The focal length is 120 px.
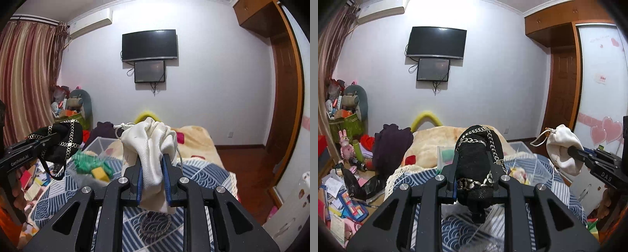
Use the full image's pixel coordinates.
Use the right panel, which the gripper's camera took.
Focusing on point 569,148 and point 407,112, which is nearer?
point 569,148

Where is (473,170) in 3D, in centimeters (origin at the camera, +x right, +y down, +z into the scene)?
(0.0, 3.6, 9.1)

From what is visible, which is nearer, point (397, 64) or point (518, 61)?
point (397, 64)

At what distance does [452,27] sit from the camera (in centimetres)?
118.6

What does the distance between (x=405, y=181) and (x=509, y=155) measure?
1.097ft

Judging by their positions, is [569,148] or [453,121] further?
[453,121]

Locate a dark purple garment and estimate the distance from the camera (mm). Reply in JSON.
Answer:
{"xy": [392, 143], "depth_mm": 608}

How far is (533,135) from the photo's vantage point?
2.333 m

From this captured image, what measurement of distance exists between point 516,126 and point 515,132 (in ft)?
0.389

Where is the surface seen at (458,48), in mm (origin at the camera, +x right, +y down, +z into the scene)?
(-189, -967, 1282)

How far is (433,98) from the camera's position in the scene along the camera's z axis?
4.792 feet

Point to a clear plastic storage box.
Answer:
(529,152)

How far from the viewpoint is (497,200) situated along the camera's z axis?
0.224 ft

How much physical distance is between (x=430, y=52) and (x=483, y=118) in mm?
1200

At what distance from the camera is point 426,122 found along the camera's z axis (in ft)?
4.977

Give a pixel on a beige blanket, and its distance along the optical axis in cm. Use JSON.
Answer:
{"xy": [434, 139], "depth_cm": 71.2}

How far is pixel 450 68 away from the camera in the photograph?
4.566 feet

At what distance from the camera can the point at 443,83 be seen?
143.5cm

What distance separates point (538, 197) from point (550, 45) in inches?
104.97

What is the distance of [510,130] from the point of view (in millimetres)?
2055

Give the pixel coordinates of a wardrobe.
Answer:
(600,97)
